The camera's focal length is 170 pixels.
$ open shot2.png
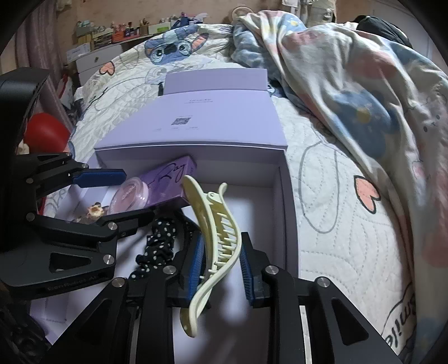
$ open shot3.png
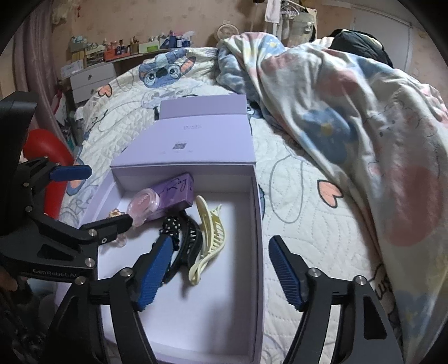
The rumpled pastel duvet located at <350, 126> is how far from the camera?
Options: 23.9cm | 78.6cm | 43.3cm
23.9cm
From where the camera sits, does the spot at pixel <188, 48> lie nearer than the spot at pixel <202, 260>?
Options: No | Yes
No
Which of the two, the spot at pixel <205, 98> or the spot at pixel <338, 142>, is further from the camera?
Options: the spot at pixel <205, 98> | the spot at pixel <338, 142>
the spot at pixel <205, 98>
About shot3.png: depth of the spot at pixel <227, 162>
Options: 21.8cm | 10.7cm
21.8cm
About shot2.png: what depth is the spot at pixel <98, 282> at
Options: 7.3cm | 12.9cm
7.3cm
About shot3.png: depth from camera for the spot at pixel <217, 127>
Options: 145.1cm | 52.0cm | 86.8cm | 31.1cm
31.1cm
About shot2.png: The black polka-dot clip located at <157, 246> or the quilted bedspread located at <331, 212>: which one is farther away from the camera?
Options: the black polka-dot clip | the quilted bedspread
the quilted bedspread
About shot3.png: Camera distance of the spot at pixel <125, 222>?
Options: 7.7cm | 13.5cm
13.5cm
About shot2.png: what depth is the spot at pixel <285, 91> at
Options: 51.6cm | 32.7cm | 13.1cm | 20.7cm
32.7cm
